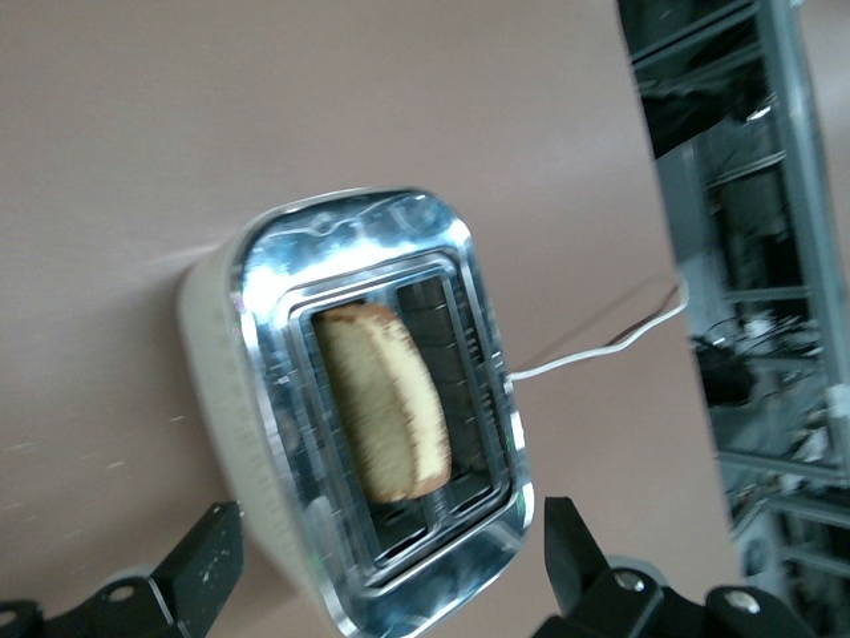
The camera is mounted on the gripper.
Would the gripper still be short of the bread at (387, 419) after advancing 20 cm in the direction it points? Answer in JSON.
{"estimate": false}
